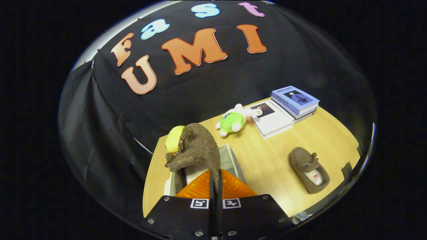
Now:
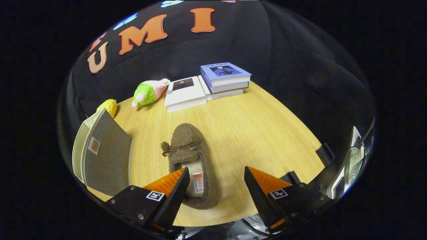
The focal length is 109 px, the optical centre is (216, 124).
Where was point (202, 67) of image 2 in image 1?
[275, 93]
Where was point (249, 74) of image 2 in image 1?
[318, 101]
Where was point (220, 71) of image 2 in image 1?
[296, 98]
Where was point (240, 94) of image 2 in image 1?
[310, 116]
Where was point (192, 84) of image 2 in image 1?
[272, 110]
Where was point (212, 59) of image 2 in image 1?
[271, 81]
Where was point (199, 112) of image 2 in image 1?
[292, 135]
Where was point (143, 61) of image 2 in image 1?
[208, 84]
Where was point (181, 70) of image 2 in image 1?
[247, 93]
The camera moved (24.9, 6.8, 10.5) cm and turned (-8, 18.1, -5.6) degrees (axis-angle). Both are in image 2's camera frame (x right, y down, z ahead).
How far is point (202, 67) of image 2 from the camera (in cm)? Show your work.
Match in image 1: (275, 93)
Lens distortion: too large to triangulate
Estimated depth ≈ 48.6 cm
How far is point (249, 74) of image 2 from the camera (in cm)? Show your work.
Match in image 1: (318, 101)
Lens distortion: too large to triangulate
Estimated depth ≈ 36.6 cm
